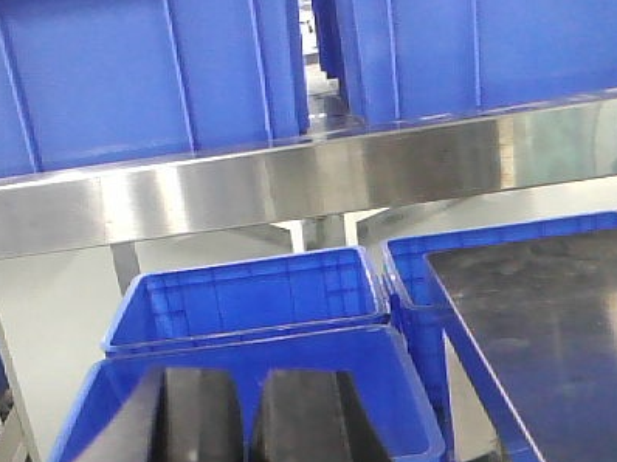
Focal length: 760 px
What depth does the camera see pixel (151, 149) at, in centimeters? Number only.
62.9
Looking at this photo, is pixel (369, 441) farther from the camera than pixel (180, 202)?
no
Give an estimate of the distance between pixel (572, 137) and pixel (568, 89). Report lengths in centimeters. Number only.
7.5
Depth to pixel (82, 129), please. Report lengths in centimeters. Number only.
62.2
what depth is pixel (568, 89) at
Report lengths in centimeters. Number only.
65.4
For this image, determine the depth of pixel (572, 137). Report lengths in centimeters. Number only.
59.6
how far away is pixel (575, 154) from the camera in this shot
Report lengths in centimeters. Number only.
59.9
